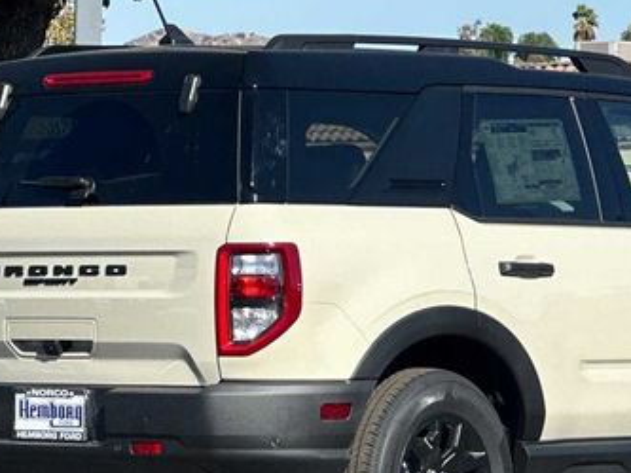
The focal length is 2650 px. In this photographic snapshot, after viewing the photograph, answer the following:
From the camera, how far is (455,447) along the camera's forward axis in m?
9.43

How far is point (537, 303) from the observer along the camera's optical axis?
965 cm

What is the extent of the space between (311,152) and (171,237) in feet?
1.94

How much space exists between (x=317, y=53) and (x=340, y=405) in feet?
4.33

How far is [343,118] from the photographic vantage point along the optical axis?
9.41 meters

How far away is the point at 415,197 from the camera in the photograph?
9419 millimetres

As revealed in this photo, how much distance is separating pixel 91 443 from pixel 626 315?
2145 millimetres

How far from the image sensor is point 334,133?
9.36m

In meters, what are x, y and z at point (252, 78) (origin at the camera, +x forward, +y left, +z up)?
(9.25, 0.22, 0.55)

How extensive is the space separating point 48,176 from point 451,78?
59.6 inches

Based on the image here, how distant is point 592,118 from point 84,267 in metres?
2.13

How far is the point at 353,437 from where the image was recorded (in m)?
9.05

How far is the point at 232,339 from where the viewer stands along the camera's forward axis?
891cm

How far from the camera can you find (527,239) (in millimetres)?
9665

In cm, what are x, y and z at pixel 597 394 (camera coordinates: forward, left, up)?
(989, -106, -59)

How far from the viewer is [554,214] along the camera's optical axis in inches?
389

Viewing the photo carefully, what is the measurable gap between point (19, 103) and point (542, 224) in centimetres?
199

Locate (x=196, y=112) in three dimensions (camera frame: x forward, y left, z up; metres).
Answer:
(9.27, 0.42, 0.43)
